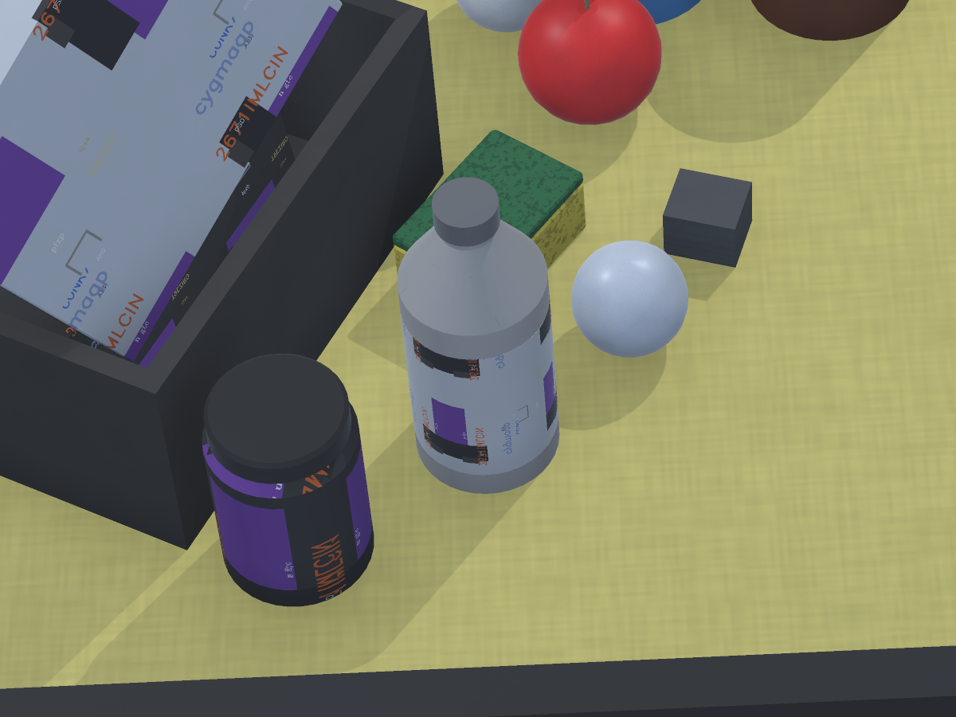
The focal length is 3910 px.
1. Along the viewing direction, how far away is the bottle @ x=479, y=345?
Depth: 1.77 m.
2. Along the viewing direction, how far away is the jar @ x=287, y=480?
Depth: 1.75 m.
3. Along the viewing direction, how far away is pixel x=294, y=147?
Depth: 2.00 m.
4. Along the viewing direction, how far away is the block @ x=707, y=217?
Depth: 1.92 m.
